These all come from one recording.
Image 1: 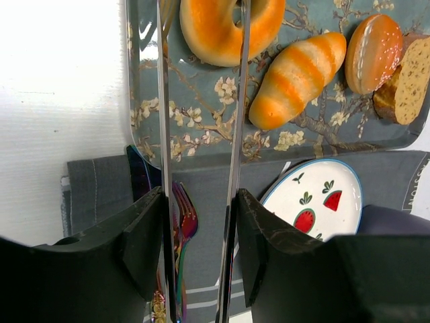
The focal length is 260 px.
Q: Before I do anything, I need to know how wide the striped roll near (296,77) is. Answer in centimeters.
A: 5.7 centimeters
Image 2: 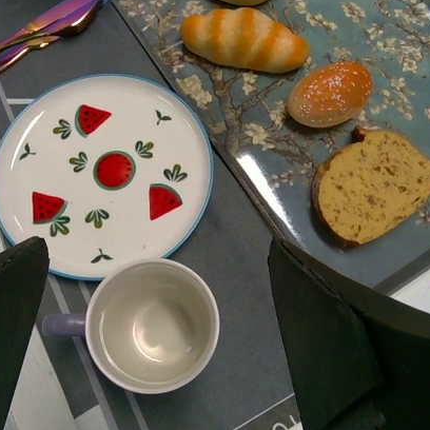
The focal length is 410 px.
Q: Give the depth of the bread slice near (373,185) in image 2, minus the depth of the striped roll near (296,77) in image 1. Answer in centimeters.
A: 11.3 centimeters
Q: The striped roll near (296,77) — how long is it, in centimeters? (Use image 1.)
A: 13.1 centimeters
